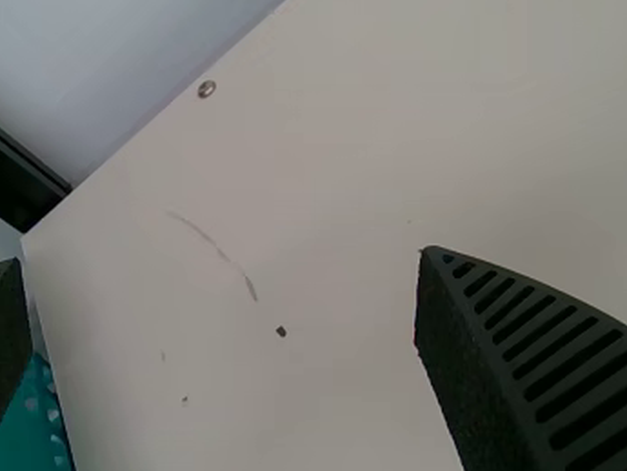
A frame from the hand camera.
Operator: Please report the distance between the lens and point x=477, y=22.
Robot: about 14.7 in
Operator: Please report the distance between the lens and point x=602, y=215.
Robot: about 11.2 in
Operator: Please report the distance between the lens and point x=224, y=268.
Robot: about 14.5 in
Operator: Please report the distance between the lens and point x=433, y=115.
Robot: about 13.9 in
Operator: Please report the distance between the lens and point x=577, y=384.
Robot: about 3.6 in
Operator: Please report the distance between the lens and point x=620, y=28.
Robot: about 12.9 in
